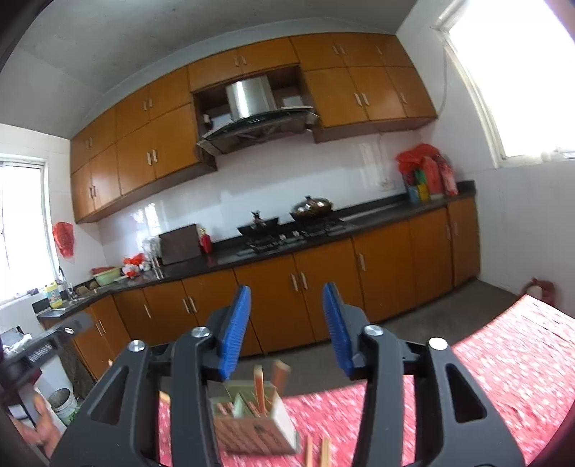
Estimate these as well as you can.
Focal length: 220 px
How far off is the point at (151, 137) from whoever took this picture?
145 cm
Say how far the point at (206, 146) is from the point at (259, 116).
47 cm
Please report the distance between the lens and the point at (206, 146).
151 cm
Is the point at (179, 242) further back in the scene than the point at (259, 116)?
yes
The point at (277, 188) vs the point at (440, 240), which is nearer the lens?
the point at (440, 240)
